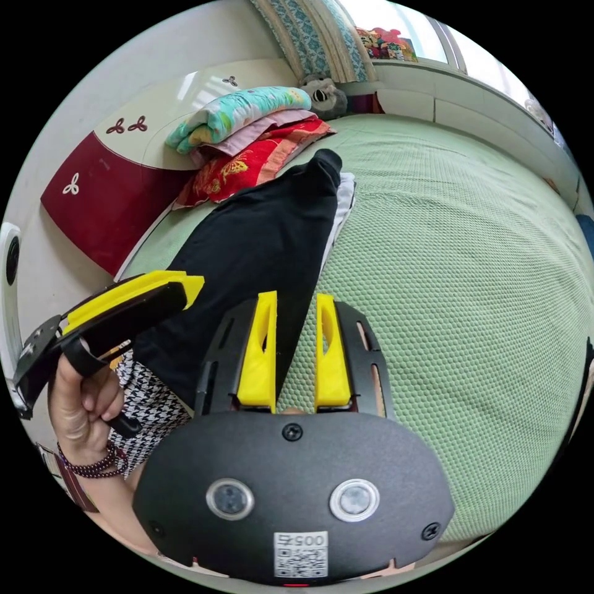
For this image, determine the depth of pixel x=367, y=213. Round it. About 10 inches.
Can you tell how far pixel x=341, y=208 is from the camera? Round it. About 9 inches.
What depth does the camera see pixel x=300, y=206 at? Round it. About 9 inches.
How far are pixel x=311, y=332 and pixel x=253, y=240 from each other? Round it. About 6 inches.
whats closer to the camera pixel x=356, y=379 or pixel x=311, y=332 Pixel x=356, y=379.
What distance separates pixel x=373, y=296 from the camera? Round it. About 8 inches.
